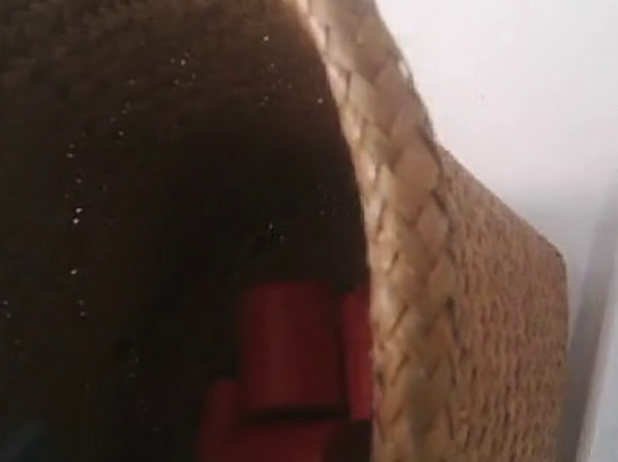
Input: the point at 455,145 further from lens than the point at 96,127
Output: Yes.
Input: Which is closer: the point at 488,153, the point at 129,120?
Output: point at 129,120
Input: Compared with the point at 48,153, is the point at 613,182 closer to the camera?
Output: No.
Input: Give the depth of the point at 86,192 relative to the camera. In centimeters, please. No need to be exact.
Output: 34
